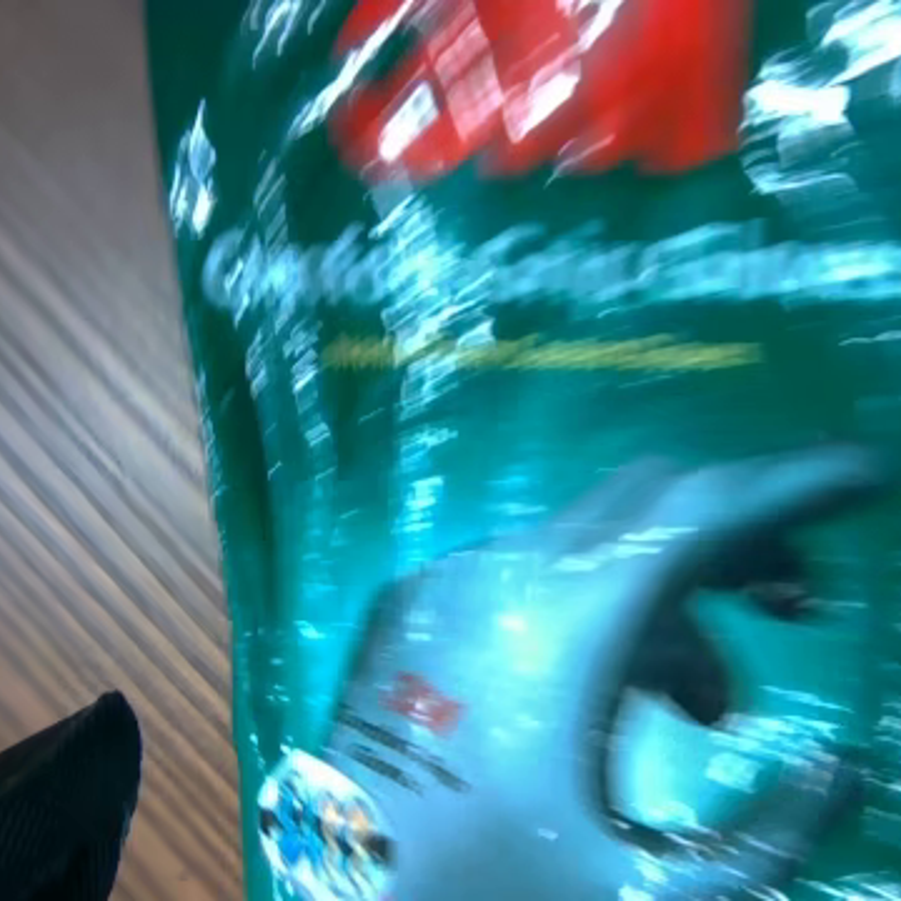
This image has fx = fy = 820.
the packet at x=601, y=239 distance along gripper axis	2.0 inches
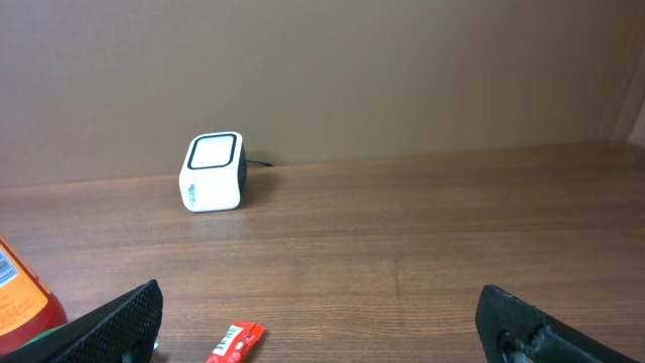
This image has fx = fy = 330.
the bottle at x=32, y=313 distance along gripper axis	5.0 inches
